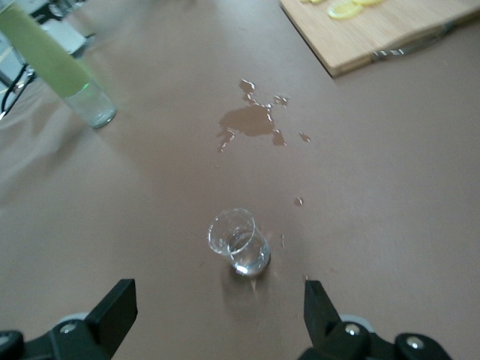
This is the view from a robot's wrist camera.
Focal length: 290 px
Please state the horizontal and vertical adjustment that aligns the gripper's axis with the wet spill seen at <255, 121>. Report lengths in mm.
right 34 millimetres, then up 118 millimetres

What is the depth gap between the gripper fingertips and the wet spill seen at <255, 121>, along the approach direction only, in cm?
29.8 centimetres

